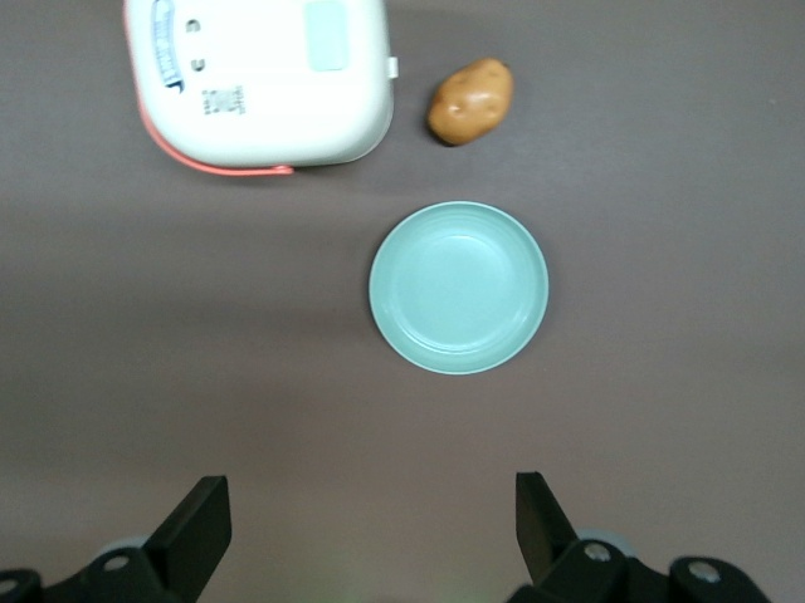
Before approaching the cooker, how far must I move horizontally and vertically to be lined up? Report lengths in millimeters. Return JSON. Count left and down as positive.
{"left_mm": 100, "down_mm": -186}
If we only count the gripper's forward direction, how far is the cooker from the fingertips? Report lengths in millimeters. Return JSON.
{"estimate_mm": 219}
